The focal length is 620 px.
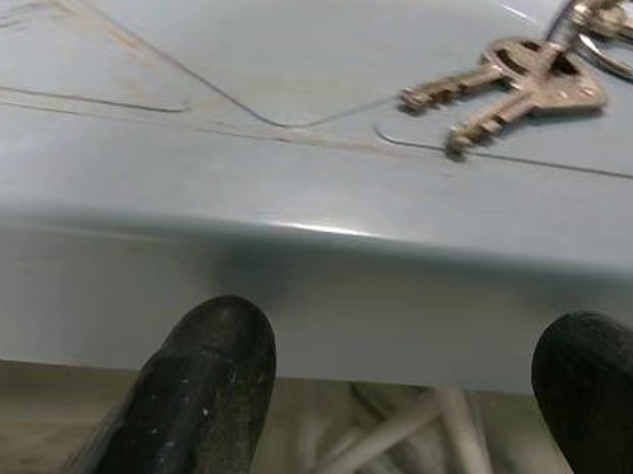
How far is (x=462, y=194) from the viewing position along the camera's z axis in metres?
0.121

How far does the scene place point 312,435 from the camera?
859 mm

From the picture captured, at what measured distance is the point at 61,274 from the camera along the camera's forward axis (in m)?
0.110

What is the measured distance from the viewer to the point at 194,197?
0.111 m

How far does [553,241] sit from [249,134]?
64 millimetres

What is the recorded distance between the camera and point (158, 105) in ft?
0.428

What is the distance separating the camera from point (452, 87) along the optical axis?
0.478 feet

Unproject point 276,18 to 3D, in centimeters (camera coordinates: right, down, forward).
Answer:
(-1.0, -5.6, 16.5)

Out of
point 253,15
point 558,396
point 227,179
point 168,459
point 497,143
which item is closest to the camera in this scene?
point 168,459

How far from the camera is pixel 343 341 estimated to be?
11.9 cm

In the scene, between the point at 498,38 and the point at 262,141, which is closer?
the point at 262,141

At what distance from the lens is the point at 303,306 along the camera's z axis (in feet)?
0.373

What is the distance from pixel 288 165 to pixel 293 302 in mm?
27

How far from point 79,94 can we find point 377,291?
72 mm

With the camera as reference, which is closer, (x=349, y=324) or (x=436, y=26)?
(x=349, y=324)

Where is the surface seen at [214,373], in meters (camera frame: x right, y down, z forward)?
(-0.012, 0.016, 0.071)

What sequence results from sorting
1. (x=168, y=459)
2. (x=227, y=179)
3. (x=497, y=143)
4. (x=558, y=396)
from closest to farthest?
(x=168, y=459) < (x=558, y=396) < (x=227, y=179) < (x=497, y=143)

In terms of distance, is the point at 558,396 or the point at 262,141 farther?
the point at 262,141

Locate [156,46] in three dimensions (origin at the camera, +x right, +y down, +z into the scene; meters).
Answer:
(-0.036, -0.044, 0.147)

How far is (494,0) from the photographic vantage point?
7.75 inches

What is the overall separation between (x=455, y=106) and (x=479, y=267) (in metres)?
0.051

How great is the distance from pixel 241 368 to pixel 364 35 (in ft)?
0.374

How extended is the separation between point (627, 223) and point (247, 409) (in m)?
0.087
